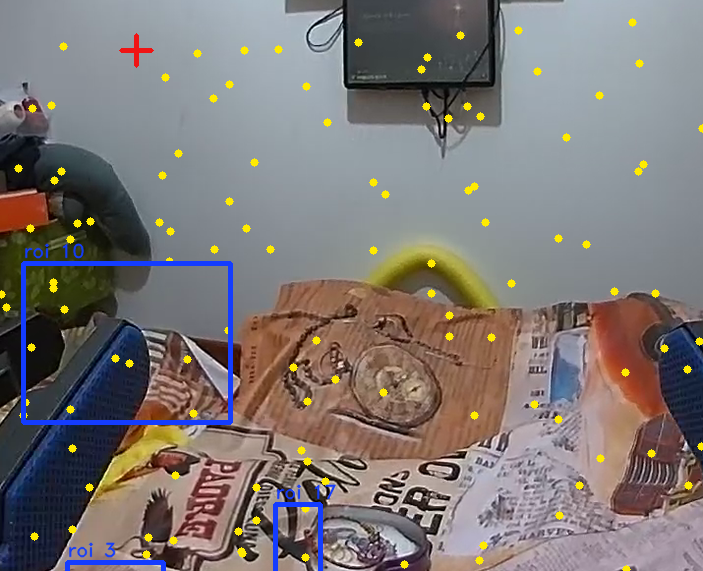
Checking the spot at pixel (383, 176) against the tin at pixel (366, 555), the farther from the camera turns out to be the spot at pixel (383, 176).
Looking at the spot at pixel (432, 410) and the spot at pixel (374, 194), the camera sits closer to the spot at pixel (432, 410).
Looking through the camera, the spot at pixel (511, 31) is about 1.42 m away.
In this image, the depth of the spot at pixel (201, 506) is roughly 0.54 m.
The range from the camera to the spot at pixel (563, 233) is 1.56 m.
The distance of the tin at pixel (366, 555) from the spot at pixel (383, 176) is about 1.29 m.
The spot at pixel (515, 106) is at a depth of 1.49 m.
